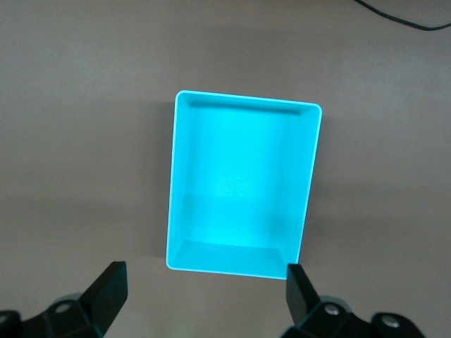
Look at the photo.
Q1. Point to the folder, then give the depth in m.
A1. This photo doesn't show any folder.

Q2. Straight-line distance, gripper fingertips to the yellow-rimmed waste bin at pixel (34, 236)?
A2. I can't spot any yellow-rimmed waste bin.

Q3. To get my fingers lined up with the bin at pixel (243, 186), which way and how far do I move sideways?
A3. 0.048 metres right or so.

